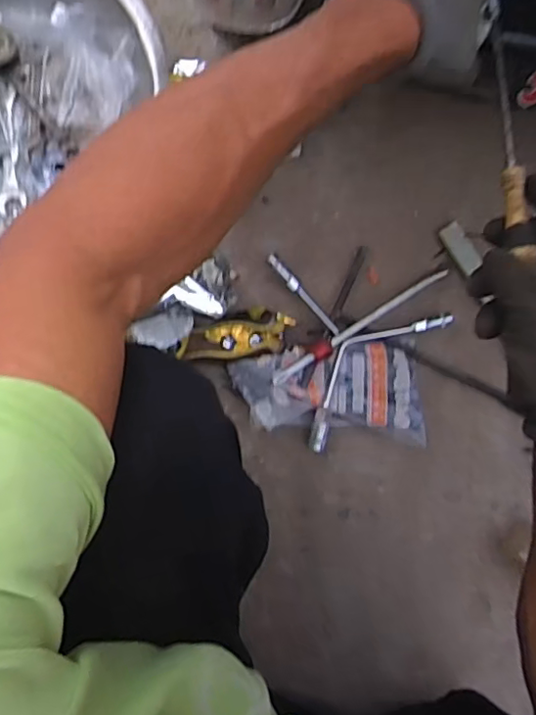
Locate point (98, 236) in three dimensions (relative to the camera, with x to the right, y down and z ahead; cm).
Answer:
(-7.8, -5.5, 26.4)

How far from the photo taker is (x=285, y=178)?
2.370ft

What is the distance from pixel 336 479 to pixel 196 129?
0.520 meters

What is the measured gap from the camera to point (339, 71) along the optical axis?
12.30 inches

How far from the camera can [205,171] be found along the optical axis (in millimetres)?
286

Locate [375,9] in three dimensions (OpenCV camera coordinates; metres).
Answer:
(0.060, -0.194, 0.322)

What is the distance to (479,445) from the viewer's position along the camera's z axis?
28.75 inches

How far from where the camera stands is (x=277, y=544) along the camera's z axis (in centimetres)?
72.0

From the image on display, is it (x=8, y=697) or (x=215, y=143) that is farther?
(x=215, y=143)

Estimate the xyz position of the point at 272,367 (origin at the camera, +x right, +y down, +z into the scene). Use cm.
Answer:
(0.5, 1.2, 68.2)

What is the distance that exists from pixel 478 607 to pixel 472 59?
2.092ft

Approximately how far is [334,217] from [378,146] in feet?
0.381

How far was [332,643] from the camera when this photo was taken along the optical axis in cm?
73.2

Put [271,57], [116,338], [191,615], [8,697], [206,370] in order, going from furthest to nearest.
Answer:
[206,370], [191,615], [271,57], [116,338], [8,697]

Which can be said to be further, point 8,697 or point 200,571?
point 200,571

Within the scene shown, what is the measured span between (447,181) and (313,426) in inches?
13.59

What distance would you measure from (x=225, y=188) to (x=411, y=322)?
45.2 centimetres

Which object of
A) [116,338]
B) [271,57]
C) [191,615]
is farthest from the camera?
[191,615]

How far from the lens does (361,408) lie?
694mm

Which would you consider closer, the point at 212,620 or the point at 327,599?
the point at 212,620

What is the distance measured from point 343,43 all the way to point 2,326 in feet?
0.756

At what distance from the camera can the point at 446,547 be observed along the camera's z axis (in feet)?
2.431

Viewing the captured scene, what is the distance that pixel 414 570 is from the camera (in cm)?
73.2
